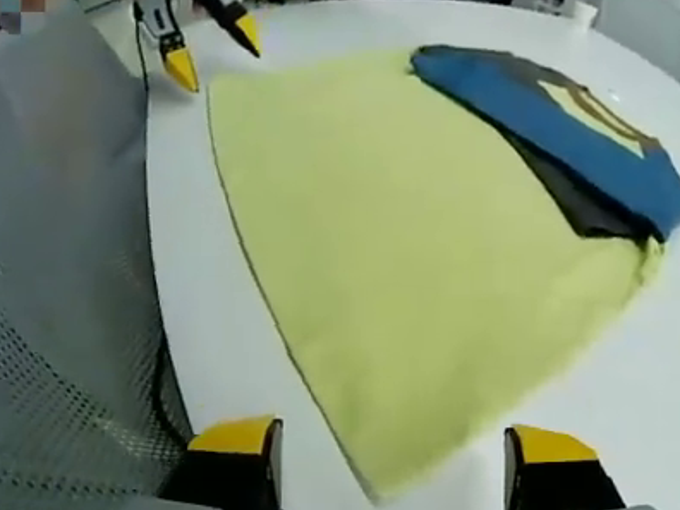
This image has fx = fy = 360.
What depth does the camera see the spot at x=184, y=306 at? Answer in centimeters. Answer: 17.3 centimeters
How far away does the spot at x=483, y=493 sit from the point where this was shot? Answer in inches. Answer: 4.4 inches
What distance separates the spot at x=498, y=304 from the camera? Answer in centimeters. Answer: 16.9 centimeters
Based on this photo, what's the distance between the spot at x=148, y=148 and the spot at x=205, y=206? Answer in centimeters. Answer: 10.8 centimeters
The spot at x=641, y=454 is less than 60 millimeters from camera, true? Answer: no
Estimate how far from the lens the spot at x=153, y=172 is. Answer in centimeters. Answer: 24.4 centimeters
